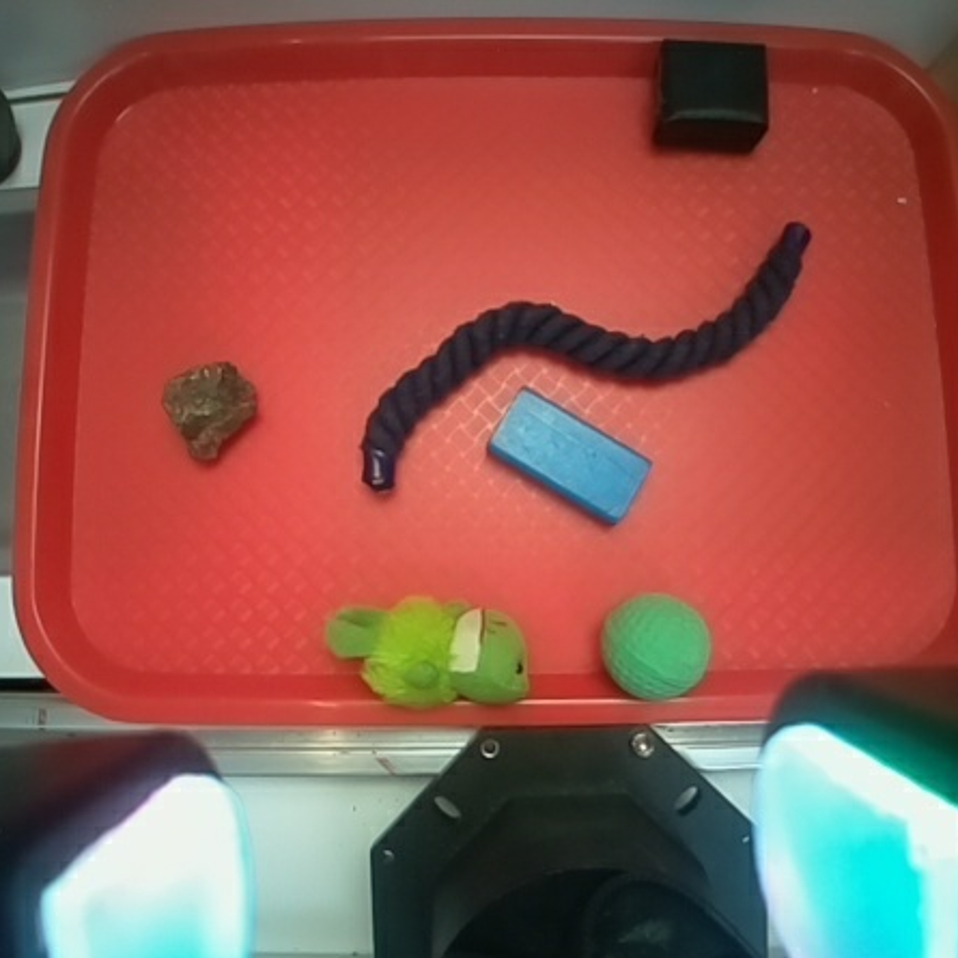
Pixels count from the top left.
Question: What's the distance to the rock from the camera position? Round it. Tell me briefly.
Answer: Maybe 27 cm.

Question: 5.9 cm wide hole, the rock pass or not
True or false?
Answer: True

